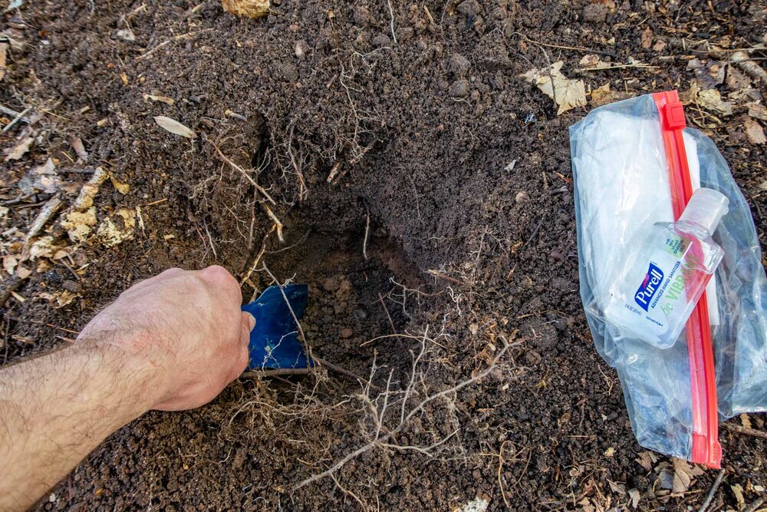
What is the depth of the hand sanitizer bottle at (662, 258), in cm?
29.9
